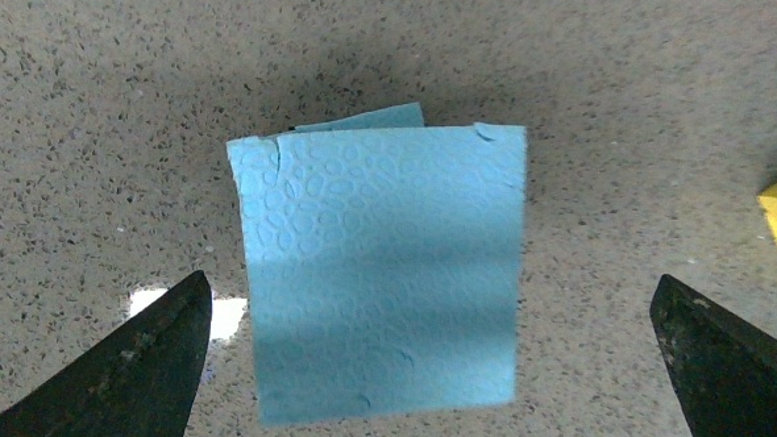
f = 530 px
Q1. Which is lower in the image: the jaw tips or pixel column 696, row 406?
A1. pixel column 696, row 406

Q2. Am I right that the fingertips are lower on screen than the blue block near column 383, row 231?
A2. yes

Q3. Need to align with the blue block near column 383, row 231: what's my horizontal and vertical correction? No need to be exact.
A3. left: 1 centimeter and up: 1 centimeter

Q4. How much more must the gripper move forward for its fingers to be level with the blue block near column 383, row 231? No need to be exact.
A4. 1 centimeter

